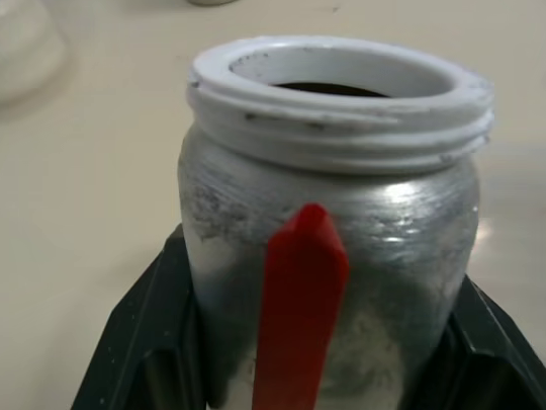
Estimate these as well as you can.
> Report the depth value at the surface at [368, 49].
2.6 inches
> please estimate depth for the surface at [184, 186]
2.4 inches
> Range to the surface at [458, 354]?
2.3 inches
> How far into the scene is the surface at [448, 318], counting from the camera?
2.5 inches
